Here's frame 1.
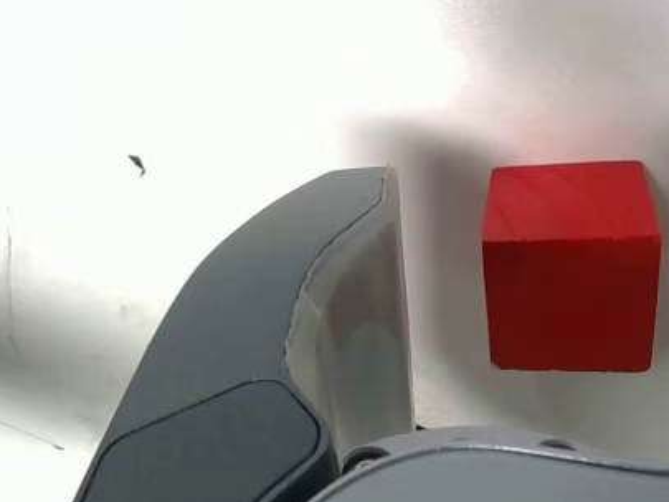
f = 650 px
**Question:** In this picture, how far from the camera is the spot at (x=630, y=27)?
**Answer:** 0.146m.

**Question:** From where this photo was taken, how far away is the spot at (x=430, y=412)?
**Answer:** 0.239m.

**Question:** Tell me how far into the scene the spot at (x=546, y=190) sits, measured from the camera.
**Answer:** 0.156m.

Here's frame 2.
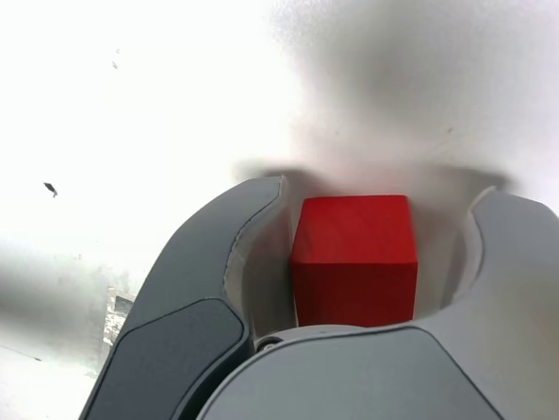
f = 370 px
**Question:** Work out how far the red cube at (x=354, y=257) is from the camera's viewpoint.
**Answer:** 0.112m.

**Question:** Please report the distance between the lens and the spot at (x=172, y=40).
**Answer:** 0.122m.

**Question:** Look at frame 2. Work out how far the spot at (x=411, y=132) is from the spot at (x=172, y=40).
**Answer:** 0.086m.

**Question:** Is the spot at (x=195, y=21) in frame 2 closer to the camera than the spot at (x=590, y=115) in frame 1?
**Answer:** Yes.

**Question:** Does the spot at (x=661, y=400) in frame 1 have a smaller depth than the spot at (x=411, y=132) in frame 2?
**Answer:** No.

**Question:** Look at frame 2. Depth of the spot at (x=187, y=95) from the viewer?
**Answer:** 0.132m.

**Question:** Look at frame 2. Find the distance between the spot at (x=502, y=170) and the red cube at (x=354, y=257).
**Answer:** 0.064m.

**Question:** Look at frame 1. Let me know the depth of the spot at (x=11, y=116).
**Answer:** 0.213m.

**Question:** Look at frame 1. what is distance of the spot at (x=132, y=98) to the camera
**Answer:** 0.197m.

